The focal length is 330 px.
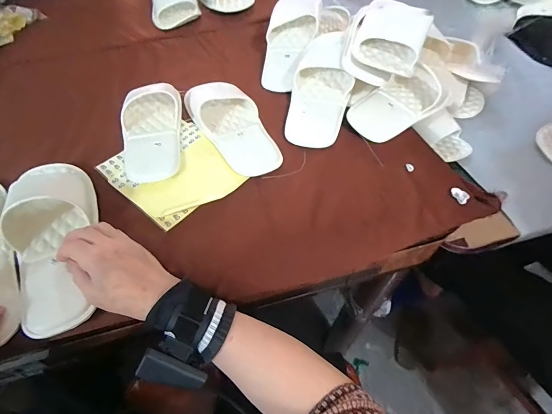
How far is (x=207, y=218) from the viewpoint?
0.423 m

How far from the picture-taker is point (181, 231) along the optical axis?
0.417 m

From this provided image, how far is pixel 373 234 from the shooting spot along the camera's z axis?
43.1cm

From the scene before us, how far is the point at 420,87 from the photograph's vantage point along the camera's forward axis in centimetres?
60.8

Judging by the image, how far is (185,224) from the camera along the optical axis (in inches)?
16.58

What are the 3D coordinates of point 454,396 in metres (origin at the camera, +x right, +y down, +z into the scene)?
(0.521, 0.560, 1.037)

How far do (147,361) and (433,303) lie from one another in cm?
108.8

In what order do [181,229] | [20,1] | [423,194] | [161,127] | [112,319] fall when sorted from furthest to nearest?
1. [20,1]
2. [161,127]
3. [423,194]
4. [181,229]
5. [112,319]

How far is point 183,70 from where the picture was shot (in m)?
0.613

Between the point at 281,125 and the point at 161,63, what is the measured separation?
0.953 ft

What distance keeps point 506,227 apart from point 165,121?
57.6cm

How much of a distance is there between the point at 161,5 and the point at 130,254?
661 mm

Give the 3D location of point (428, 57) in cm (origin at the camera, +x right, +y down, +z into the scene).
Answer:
(30.3, -30.0, 69.9)

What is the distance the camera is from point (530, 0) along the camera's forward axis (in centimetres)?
100.9

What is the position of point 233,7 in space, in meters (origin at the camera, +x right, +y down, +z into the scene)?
(-0.101, -0.459, 0.757)

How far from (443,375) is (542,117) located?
0.784m

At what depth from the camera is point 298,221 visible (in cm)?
43.4

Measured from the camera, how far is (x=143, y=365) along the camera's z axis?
31.2cm

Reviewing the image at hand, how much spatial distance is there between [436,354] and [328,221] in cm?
92.1

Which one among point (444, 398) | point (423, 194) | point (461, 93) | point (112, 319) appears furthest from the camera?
point (444, 398)

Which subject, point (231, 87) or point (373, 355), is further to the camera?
point (373, 355)

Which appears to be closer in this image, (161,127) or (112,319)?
(112,319)

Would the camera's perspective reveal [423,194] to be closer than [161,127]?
Yes
